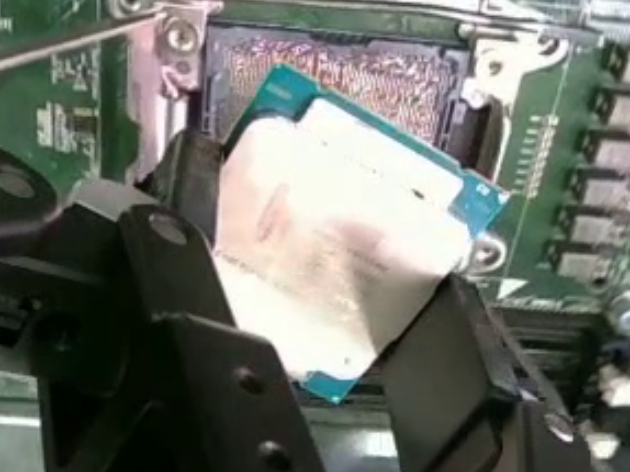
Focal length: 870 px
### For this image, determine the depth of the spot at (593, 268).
229mm

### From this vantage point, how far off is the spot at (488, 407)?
129mm

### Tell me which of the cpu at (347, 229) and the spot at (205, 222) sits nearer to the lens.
the spot at (205, 222)

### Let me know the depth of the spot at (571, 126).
215mm

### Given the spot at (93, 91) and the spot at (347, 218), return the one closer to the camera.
the spot at (347, 218)

